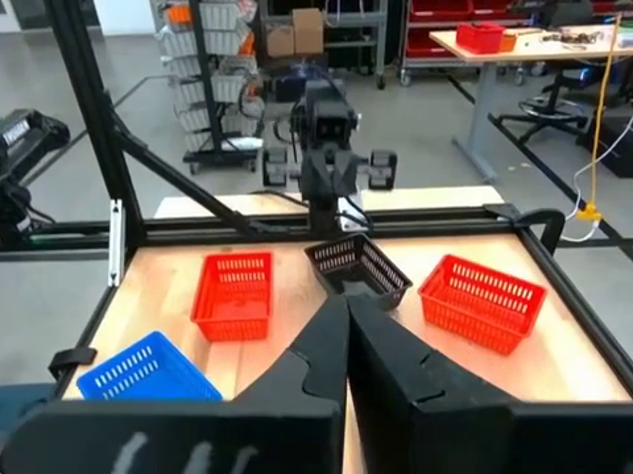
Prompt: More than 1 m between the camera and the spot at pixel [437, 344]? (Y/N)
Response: N

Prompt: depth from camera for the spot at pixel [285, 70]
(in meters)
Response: 3.61 m

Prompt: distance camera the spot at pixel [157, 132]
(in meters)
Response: 3.16 m

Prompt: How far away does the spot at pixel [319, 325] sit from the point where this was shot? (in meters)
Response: 0.08 m

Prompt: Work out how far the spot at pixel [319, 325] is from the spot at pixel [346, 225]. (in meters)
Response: 0.72 m

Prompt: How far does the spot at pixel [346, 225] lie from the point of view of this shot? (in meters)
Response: 0.80 m

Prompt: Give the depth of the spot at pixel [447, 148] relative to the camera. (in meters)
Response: 2.95 m

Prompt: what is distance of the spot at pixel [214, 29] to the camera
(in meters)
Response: 2.32 m

